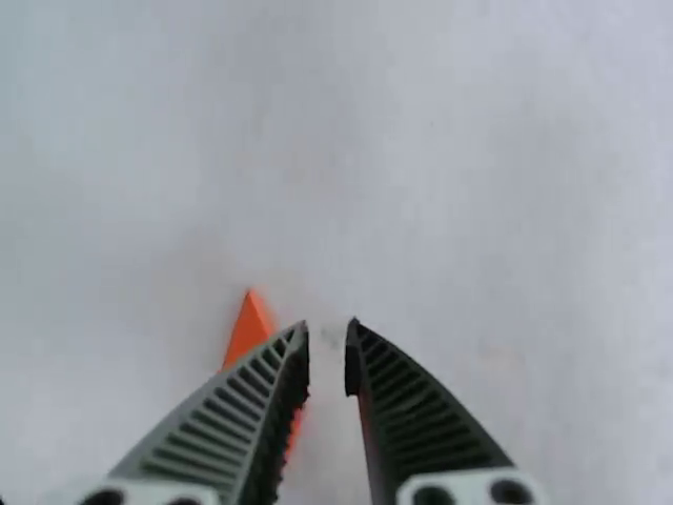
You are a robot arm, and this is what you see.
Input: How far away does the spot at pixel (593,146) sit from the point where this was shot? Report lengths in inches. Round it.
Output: roughly 7 in
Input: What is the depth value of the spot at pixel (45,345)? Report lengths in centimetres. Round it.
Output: roughly 19 cm
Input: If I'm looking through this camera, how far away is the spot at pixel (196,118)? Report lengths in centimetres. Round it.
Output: roughly 18 cm
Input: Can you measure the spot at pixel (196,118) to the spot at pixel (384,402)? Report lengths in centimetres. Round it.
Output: roughly 13 cm
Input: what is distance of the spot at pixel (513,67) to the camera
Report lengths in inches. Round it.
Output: roughly 7 in
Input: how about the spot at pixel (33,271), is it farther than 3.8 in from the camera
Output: yes
